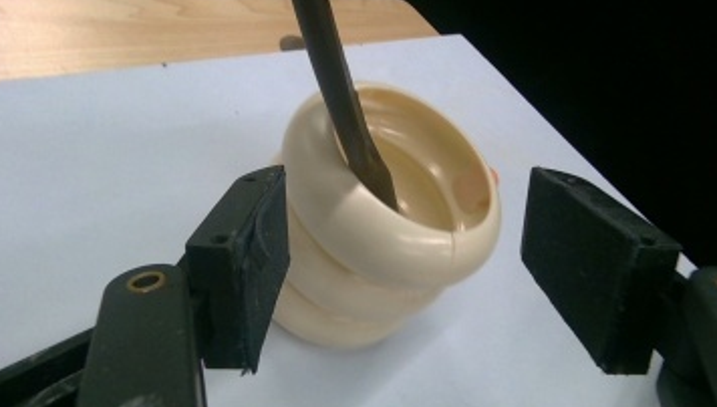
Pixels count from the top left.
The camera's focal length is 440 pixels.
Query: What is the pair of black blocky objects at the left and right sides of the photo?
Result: The gripper's jaws
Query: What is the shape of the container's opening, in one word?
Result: Round
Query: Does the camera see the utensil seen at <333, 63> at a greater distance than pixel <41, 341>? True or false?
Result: false
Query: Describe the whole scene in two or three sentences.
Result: A cream-coloured, ridged container stands on a white sheet laid over a light wooden surface, with a long dark tool resting inside it. The two black jaws of a gripper are open on either side of the container. The upper right of the view is black.
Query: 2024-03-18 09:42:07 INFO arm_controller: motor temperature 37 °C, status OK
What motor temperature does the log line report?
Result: 37 °C
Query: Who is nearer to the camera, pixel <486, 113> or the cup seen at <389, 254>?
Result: the cup seen at <389, 254>
